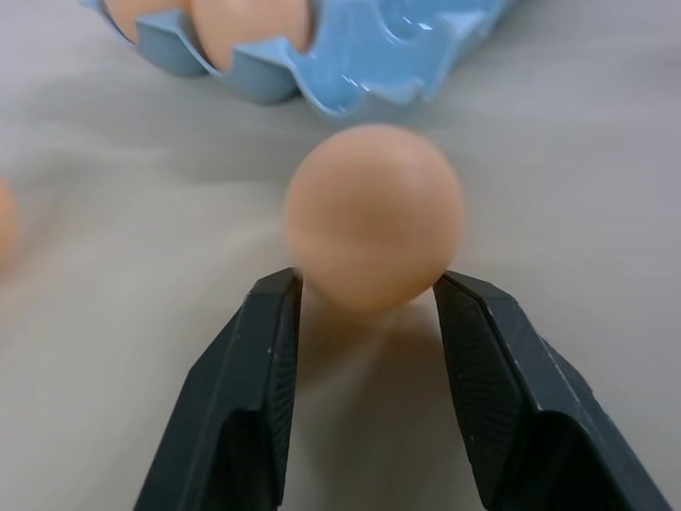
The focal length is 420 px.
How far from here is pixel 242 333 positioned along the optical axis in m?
0.073

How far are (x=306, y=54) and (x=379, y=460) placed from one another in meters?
0.128

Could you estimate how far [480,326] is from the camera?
2.99 inches

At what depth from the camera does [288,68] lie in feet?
0.424

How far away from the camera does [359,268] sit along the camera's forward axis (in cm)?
9.0

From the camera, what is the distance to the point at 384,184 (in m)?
0.083

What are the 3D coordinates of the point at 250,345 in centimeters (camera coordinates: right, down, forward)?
(-1.5, 1.5, 7.1)

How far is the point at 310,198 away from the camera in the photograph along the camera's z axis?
0.088 m

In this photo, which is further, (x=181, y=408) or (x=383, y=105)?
(x=383, y=105)

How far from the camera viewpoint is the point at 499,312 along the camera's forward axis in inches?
2.94

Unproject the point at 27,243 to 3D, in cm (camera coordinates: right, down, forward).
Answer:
(-10.3, -0.5, 13.6)

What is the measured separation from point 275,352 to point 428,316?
0.130 ft

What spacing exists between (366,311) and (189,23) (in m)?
0.131

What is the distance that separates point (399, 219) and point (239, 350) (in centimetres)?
4.0

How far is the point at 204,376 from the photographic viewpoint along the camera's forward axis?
6.7cm

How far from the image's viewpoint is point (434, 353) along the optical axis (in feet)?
0.302

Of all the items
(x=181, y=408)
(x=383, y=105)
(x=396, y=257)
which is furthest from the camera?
(x=383, y=105)

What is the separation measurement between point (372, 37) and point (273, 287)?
0.107 meters

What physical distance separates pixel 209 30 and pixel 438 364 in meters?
0.143

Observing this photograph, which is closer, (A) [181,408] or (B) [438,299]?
(A) [181,408]

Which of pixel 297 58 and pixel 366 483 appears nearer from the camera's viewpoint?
pixel 366 483

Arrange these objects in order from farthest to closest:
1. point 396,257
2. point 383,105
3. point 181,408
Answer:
point 383,105 > point 396,257 > point 181,408

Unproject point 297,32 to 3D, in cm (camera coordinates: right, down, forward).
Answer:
(-1.5, -7.8, 14.4)
